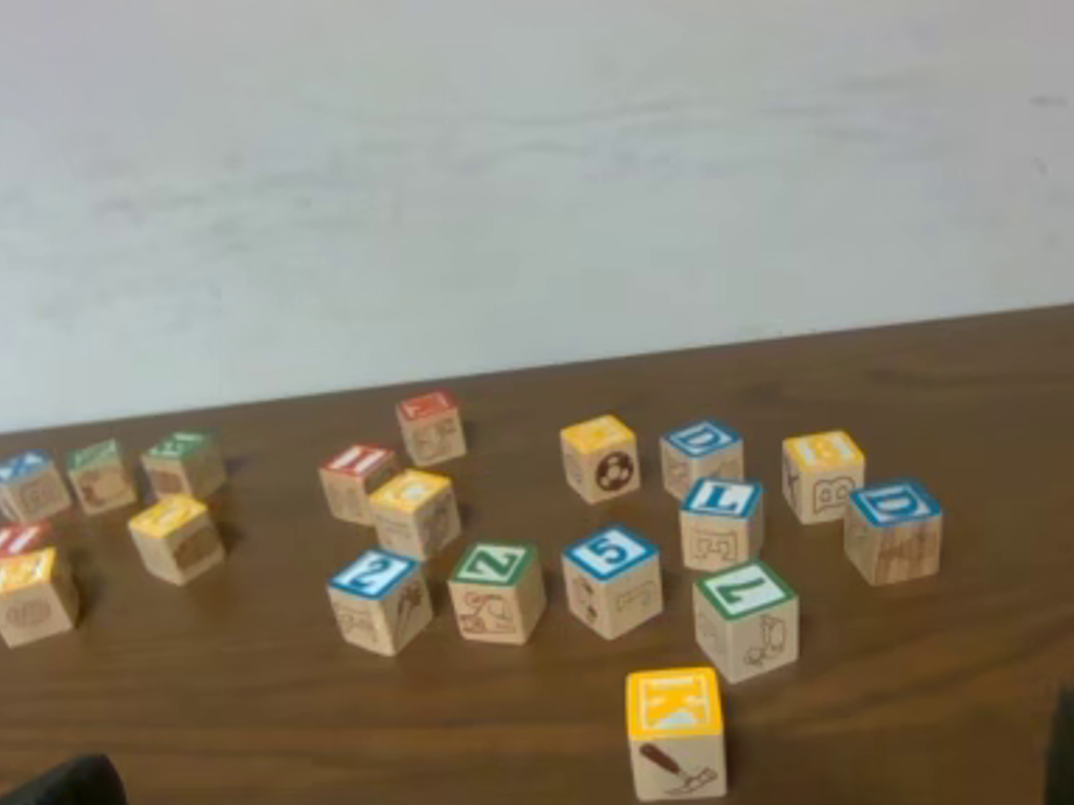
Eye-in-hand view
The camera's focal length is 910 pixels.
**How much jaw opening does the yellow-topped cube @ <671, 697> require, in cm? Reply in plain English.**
Something like 2.9 centimetres.

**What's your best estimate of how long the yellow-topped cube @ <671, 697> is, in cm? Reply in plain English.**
Approximately 4.0 centimetres.

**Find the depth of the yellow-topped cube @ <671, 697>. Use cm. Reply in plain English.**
About 29.8 centimetres from the camera.

